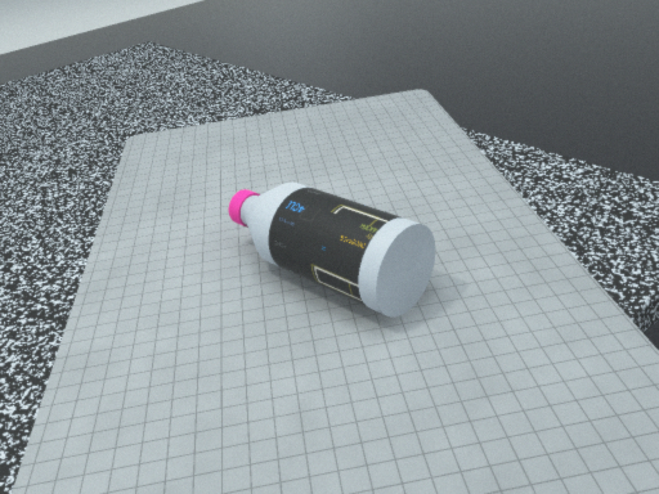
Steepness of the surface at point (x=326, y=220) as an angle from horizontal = 26°
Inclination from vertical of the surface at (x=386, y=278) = 0°
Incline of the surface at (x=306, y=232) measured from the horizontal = 49°
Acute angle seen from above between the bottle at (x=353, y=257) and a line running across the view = 43°
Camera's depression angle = 32°
